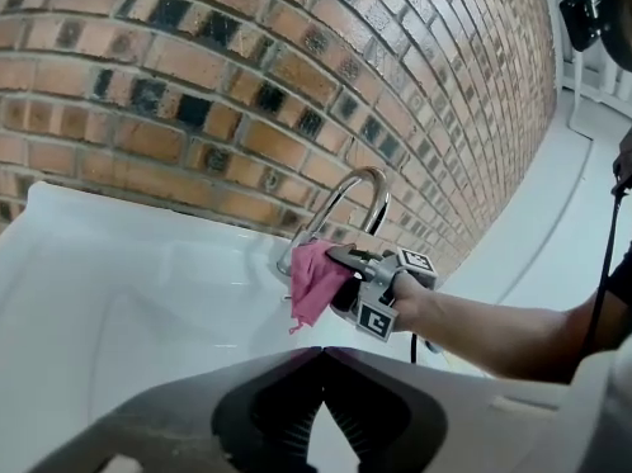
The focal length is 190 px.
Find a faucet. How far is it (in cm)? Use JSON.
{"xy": [371, 223], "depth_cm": 22.1}
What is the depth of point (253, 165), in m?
0.307
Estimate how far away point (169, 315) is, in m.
0.244
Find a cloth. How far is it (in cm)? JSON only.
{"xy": [317, 277], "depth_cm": 34.1}
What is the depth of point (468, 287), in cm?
111.2
